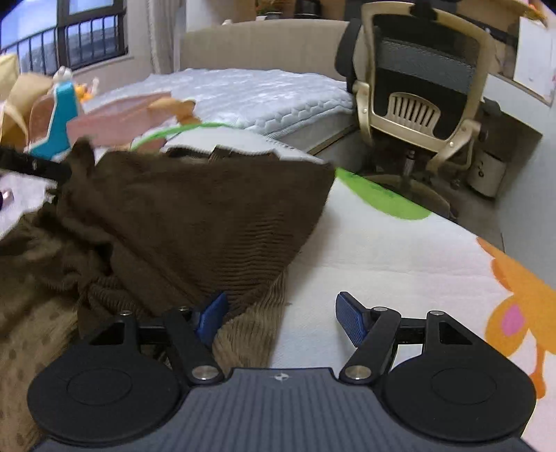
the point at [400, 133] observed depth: 0.77 m
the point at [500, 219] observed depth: 1.09 m
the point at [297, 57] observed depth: 1.11 m
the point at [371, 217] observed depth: 0.22 m
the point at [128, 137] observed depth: 0.41 m
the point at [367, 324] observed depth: 0.10 m
